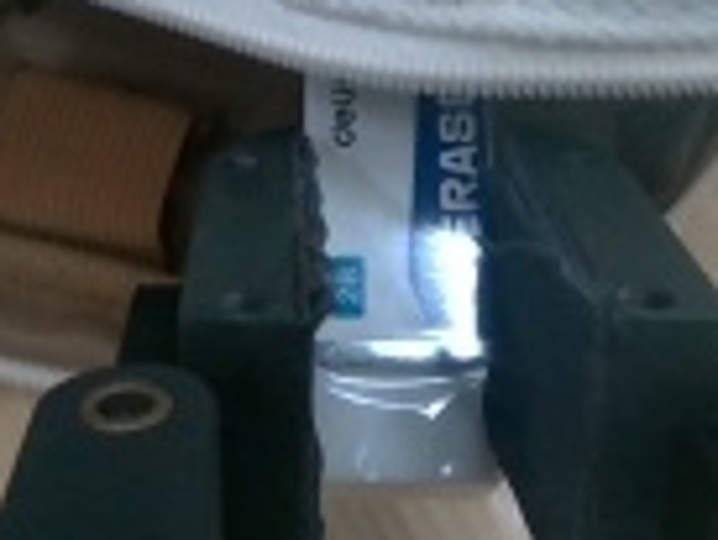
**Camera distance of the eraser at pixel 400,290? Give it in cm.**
9.6 centimetres

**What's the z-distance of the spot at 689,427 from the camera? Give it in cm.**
7.6 centimetres

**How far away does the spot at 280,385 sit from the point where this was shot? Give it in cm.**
7.6 centimetres

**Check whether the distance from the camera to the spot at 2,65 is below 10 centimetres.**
nope

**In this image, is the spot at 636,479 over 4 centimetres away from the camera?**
yep

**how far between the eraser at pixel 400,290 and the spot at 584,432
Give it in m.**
0.023 metres

